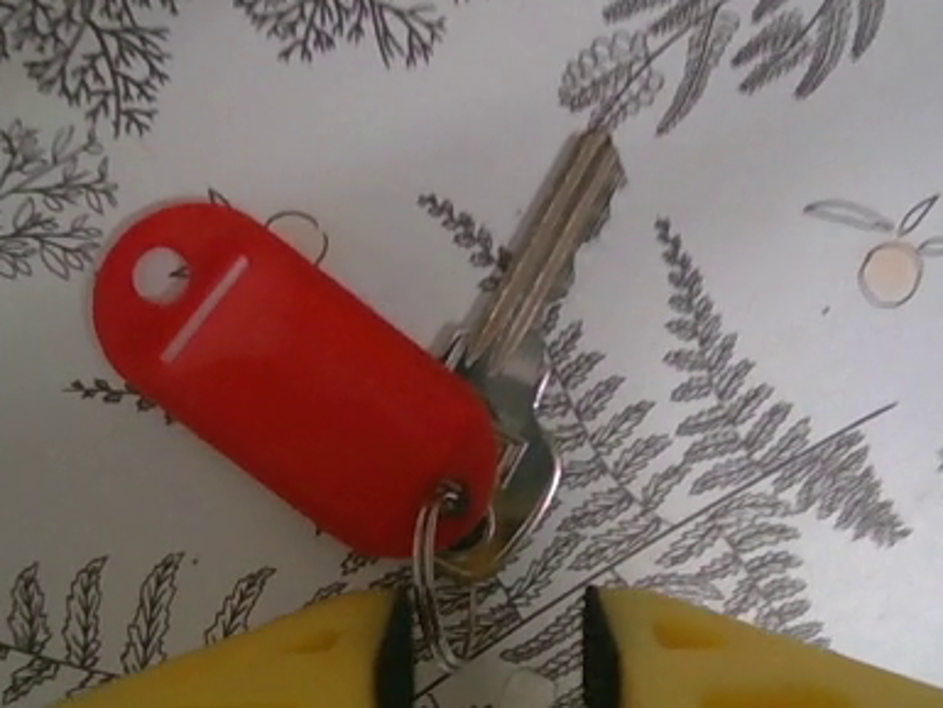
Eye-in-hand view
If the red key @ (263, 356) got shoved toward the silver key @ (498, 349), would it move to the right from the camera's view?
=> yes
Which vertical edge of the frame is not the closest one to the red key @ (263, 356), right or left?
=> right
